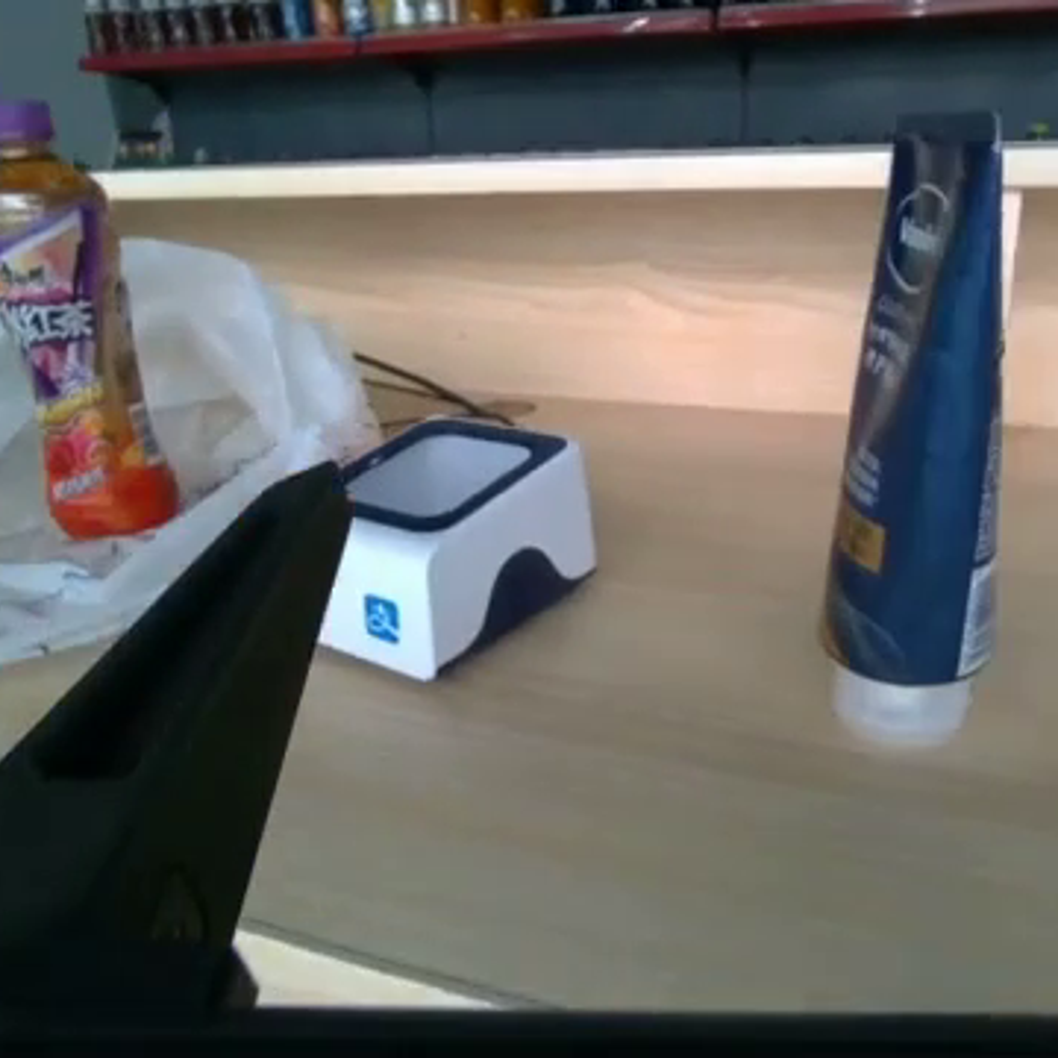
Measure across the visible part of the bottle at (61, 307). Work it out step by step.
True span: about 21.6 cm
Edge pixels: (13, 105), (115, 534)
Span in the image = sqrt((115 - 13)^2 + (534 - 105)^2) = 441 px
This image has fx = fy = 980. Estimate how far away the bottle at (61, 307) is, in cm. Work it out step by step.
Distance = focal length * true span / span in the image = 980 * 21.6 / 441 = 48.0 cm
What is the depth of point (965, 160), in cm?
24.4
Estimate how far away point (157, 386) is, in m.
0.631
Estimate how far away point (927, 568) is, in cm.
29.1
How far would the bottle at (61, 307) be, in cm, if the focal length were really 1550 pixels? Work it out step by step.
Distance = focal length * true span / span in the image = 1550 * 21.6 / 441 = 75.9 cm
